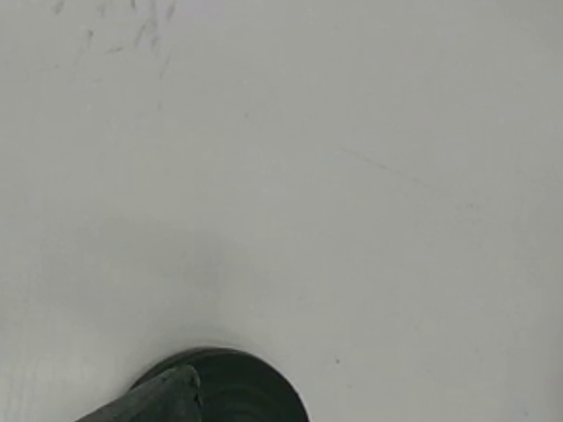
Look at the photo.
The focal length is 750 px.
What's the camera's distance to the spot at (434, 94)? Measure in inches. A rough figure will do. 20 in
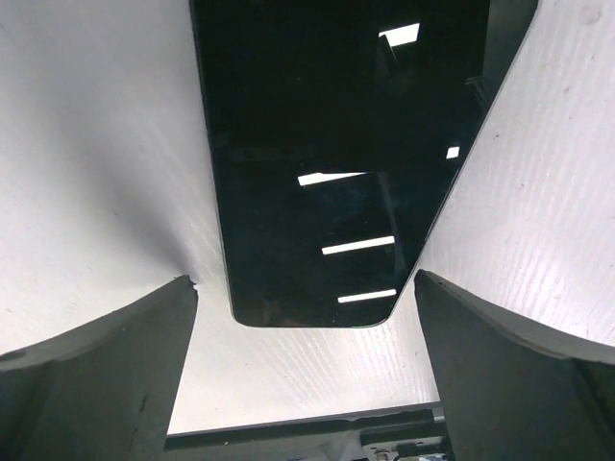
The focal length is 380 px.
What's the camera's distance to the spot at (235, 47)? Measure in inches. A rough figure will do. 3 in
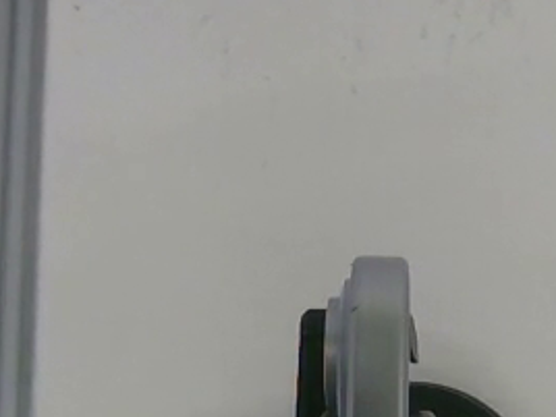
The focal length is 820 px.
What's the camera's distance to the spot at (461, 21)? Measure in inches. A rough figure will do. 17 in
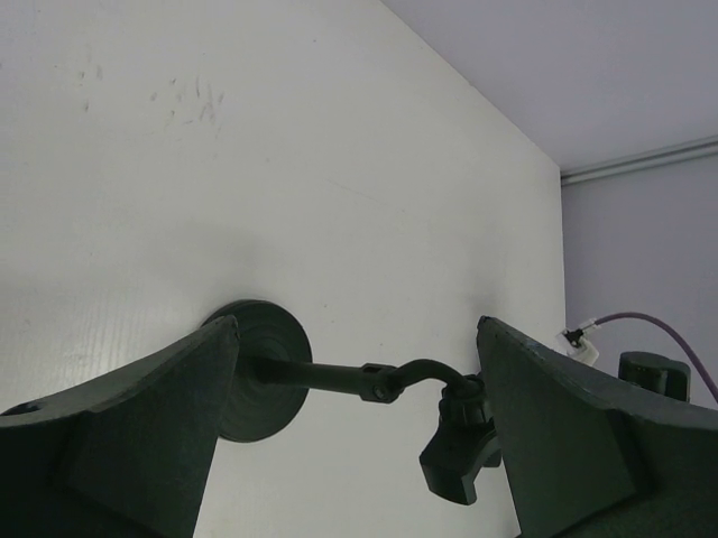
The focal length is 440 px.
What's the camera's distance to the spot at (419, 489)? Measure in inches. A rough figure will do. 20 in
